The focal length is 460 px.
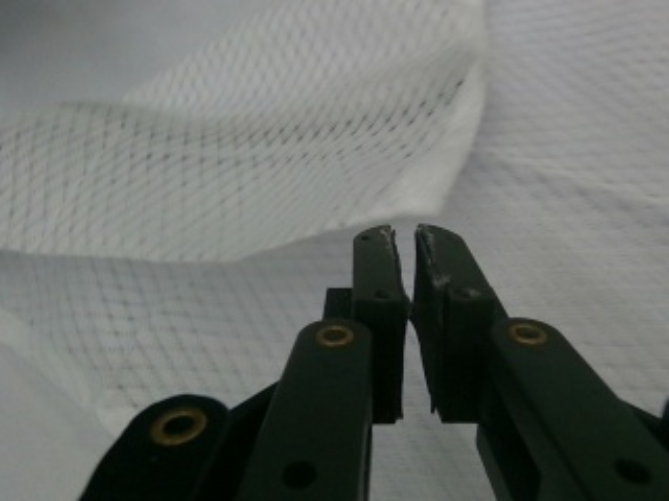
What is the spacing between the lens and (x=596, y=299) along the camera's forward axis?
0.433 ft

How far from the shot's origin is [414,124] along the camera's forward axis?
0.162 meters

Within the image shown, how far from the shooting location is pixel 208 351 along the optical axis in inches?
5.80

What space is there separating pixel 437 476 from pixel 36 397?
0.148 m

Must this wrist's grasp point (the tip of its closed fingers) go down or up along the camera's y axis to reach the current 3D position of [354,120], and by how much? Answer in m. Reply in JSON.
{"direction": "up", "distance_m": 0.055}

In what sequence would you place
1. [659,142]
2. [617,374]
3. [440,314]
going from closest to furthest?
[440,314]
[617,374]
[659,142]

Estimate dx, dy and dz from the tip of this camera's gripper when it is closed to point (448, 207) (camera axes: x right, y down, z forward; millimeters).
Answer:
(21, -22, 49)

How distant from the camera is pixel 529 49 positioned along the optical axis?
0.578 feet

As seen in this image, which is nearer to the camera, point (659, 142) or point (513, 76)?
point (659, 142)

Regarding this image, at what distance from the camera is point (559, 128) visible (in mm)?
159

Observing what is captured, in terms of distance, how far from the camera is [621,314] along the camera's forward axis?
12.8 cm

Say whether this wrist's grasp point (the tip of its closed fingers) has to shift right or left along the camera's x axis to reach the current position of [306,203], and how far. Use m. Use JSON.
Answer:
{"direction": "left", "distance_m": 0.029}

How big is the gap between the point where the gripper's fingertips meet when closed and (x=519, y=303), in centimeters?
4.9

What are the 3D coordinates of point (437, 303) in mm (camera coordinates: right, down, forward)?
(18, 9, 79)

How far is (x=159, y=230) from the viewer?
16.6 centimetres

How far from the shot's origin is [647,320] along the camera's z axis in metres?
0.126

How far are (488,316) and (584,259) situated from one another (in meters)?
0.084

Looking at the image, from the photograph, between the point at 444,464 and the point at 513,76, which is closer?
the point at 444,464

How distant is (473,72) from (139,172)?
13.1cm

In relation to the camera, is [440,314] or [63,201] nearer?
[440,314]

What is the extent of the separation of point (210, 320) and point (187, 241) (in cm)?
2.9

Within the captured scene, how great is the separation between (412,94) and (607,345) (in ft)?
0.351

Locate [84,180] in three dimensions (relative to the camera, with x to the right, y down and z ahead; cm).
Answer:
(-9.1, -2.6, 17.6)

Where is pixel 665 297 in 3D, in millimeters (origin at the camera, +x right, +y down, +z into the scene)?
(99, 14, 126)

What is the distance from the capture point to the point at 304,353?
0.067m

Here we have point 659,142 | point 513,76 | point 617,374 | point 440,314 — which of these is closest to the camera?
point 440,314

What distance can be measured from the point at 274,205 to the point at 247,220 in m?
0.011
